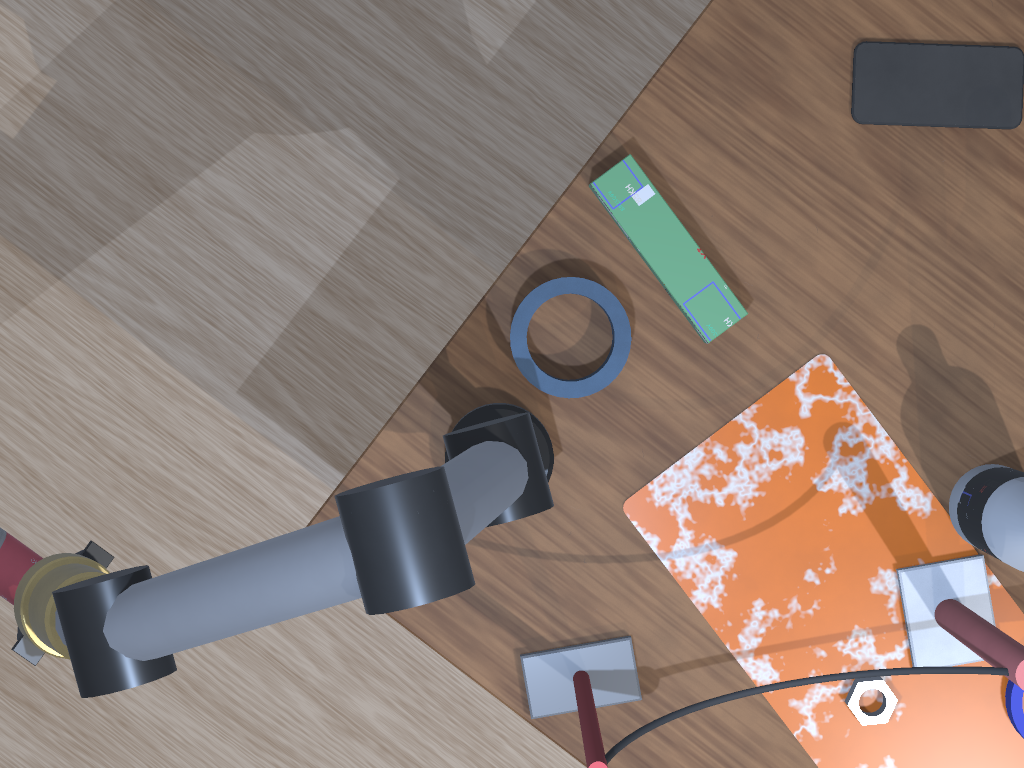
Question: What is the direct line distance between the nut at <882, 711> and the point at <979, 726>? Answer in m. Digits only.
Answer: 0.09

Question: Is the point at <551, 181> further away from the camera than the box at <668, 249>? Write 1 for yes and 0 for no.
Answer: 1

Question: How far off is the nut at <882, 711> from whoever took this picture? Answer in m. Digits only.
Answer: 2.13

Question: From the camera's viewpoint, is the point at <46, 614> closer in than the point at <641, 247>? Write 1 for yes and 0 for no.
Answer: 1

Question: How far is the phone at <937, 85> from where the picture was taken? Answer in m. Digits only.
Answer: 2.13

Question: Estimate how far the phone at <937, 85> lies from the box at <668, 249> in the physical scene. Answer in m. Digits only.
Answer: 0.28

